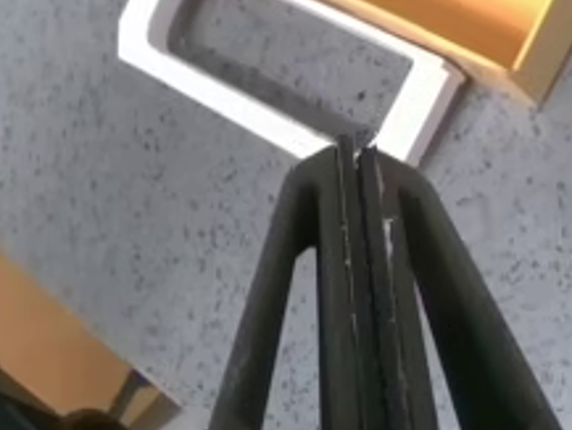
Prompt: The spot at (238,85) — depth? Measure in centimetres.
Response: roughly 38.5 cm

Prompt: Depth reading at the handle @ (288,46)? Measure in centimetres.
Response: roughly 37.7 cm

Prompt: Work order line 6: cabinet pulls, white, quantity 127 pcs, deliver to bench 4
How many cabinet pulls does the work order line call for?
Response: 127 pcs

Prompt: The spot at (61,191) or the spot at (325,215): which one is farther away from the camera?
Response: the spot at (61,191)

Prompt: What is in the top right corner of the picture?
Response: It is part of an orange-yellow object that looks like an open box or tray.

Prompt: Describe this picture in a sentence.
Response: A dark gripper reaches over a speckled grey surface towards a white rectangular loop, with an orange-yellow box-like object at the top right and a brown area at the lower left.

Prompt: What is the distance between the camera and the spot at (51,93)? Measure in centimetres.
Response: roughly 42.9 cm

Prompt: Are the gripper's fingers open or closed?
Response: The fingers are closed, or very nearly so.

